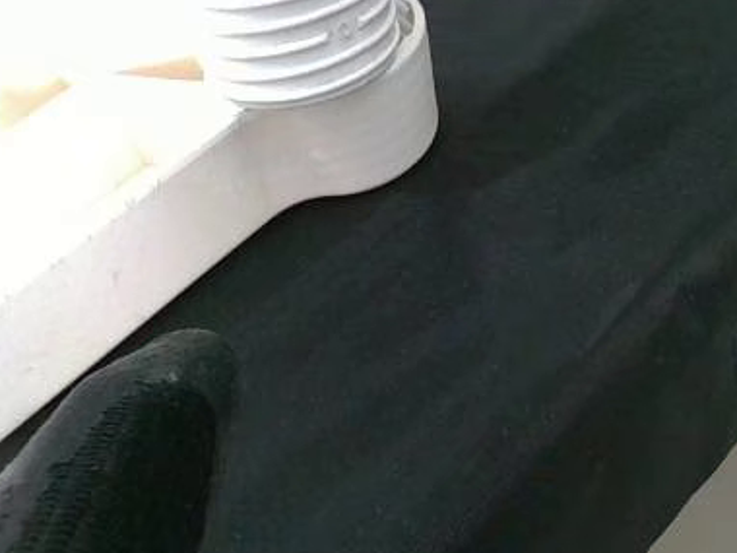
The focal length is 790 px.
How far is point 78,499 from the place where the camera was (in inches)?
2.65

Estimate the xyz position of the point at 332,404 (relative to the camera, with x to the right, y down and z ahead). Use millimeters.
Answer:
(-8, 29, 183)

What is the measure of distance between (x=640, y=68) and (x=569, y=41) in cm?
2.7

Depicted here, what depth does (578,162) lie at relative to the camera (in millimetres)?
215

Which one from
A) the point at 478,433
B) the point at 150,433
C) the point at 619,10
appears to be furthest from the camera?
the point at 619,10

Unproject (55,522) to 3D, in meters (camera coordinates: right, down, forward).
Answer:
(-0.025, 0.020, 0.065)

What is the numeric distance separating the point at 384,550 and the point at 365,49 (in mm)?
115

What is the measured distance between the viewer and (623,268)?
0.190 m

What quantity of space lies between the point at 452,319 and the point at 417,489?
0.143 feet

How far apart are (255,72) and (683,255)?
11.5cm

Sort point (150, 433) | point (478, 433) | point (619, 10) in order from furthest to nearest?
point (619, 10)
point (478, 433)
point (150, 433)

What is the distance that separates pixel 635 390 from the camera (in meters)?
0.182

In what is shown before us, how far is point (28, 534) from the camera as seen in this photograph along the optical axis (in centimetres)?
6.4

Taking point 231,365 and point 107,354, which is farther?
point 107,354

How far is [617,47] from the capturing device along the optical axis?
24.3 centimetres

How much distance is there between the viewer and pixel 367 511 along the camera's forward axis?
0.545ft

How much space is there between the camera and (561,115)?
22.8 cm

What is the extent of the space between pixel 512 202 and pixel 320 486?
0.295ft

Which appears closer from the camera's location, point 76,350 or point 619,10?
point 76,350

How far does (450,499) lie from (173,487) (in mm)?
99

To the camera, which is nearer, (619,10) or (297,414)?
(297,414)

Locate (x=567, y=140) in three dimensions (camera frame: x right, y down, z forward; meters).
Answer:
(0.057, -0.039, 0.221)

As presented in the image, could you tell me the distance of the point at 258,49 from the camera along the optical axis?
0.604ft
